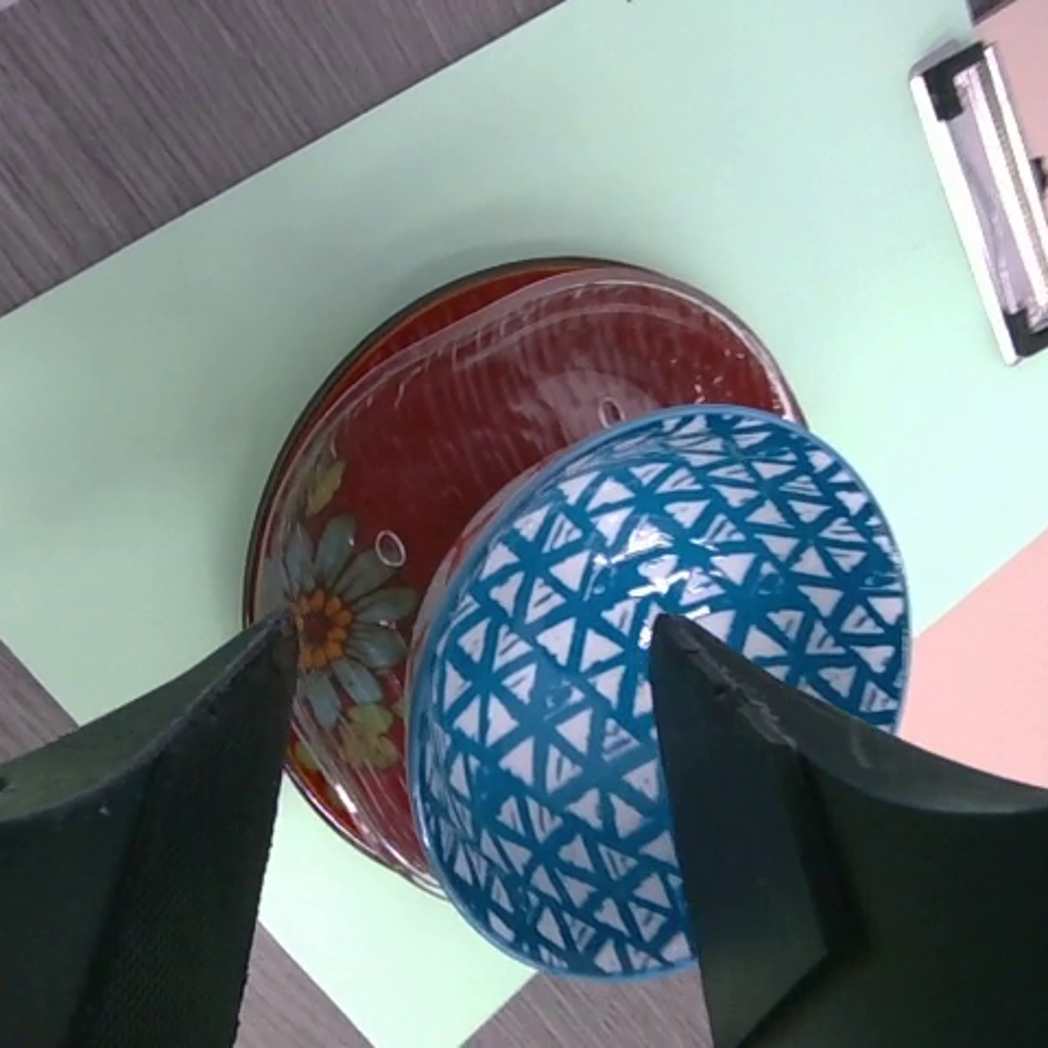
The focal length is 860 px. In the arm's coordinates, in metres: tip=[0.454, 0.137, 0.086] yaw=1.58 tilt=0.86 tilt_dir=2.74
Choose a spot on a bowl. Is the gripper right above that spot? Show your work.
Bowl: pixel (522, 715)
Where the gripper would land: (385, 585)
Error right in the picture: about 0.031 m
Error up in the picture: about -0.031 m
Picture right, in the arm's axes = (cos(yaw), sin(yaw)) = (cos(1.58), sin(1.58)) = (-0.009, 1.000)
Picture up, in the arm's axes = (-sin(yaw), cos(yaw)) = (-1.000, -0.009)
Move = error right * picture right + error up * picture up = 0.031 * (-0.009, 1.000) + (-0.031) * (-1.000, -0.009) = (0.031, 0.031) m
Goal = tip + move = (0.454, 0.137) + (0.031, 0.031) = (0.485, 0.168) m
Distance to move = sqrt(0.031^2 + 0.031^2) = 0.044 m
Lined up (within 0.02 m)? 0.044 >= 0.02, so no
